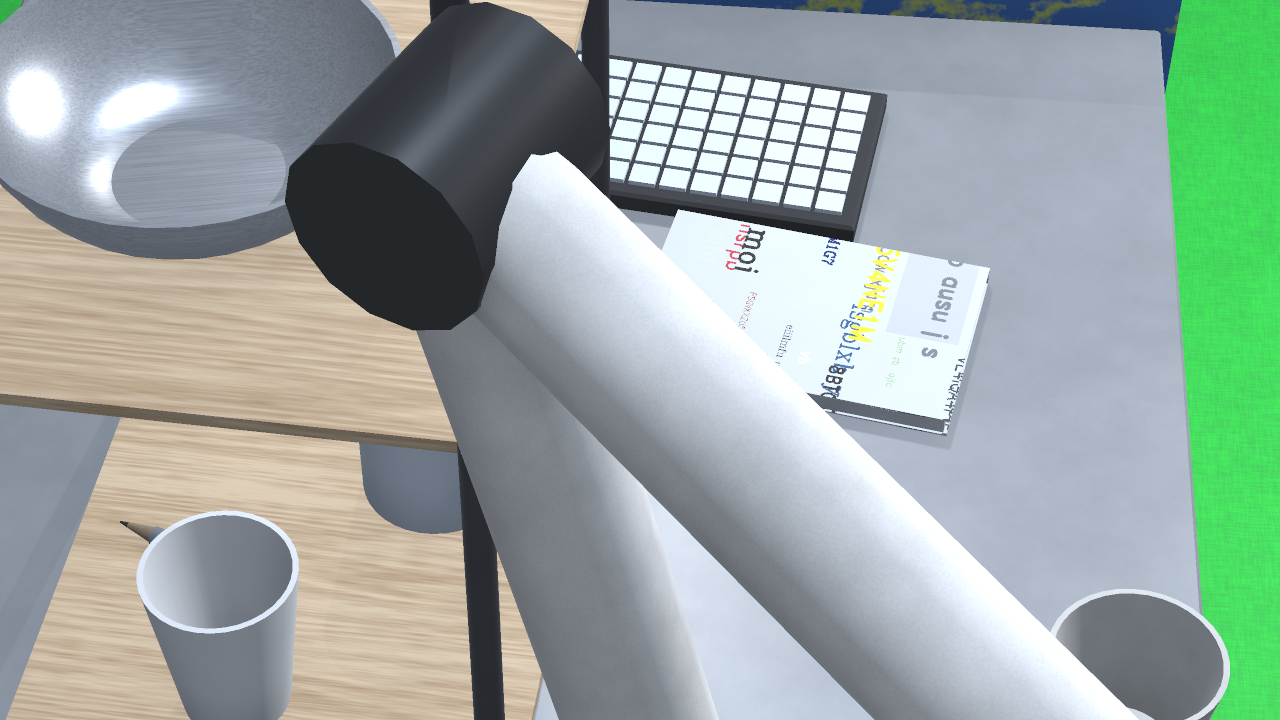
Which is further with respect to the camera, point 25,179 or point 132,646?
point 132,646

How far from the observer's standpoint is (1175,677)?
1370 mm

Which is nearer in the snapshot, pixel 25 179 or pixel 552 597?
pixel 552 597

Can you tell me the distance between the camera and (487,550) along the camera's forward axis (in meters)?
1.143

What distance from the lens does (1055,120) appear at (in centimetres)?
172.9

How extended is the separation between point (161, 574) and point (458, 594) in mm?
169

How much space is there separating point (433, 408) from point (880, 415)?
1.554ft

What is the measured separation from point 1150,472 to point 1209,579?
80.0 cm

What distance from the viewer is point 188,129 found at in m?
1.237

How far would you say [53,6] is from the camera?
1.224 m

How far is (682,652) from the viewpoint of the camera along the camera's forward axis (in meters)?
1.032

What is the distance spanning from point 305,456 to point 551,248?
2.176 ft

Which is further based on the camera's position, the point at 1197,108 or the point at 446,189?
the point at 1197,108

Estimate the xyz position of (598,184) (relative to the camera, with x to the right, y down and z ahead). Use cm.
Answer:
(-2.1, -9.0, 142.0)

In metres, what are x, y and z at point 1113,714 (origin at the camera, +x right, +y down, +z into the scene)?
(0.144, 0.108, 0.838)

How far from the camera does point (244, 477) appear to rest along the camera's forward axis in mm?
1502

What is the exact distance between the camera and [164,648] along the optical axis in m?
1.335
